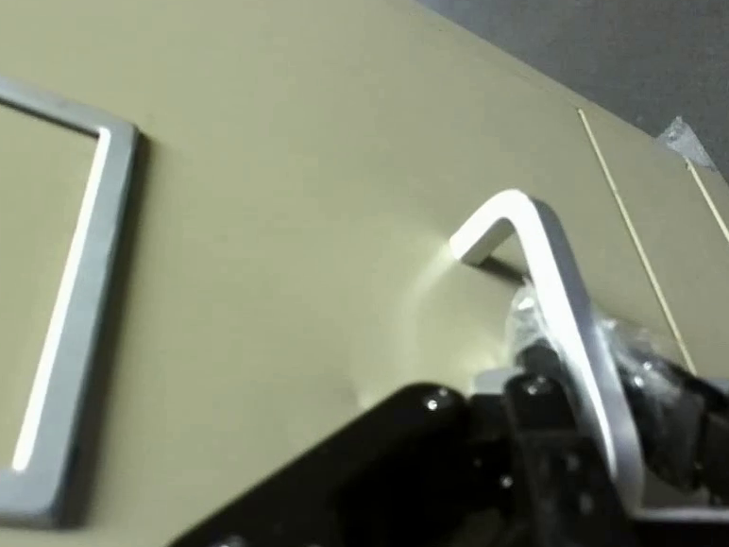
Q1. How far does the point at (312, 205) lie from the point of view of this shot?
A1. Maybe 19.5 cm.

Q2. How far does the point at (640, 286) lie from the point of view of this shot?
A2. Maybe 25.3 cm.

Q3. How far does the point at (655, 404) lie from the point of view of this shot?
A3. Maybe 12.1 cm.

Q4. How far does the point at (703, 347) lie from the point of view of this shot?
A4. Maybe 24.8 cm.

Q5. How far does the point at (400, 341) lie from the point of view of this shot?
A5. Maybe 17.2 cm.

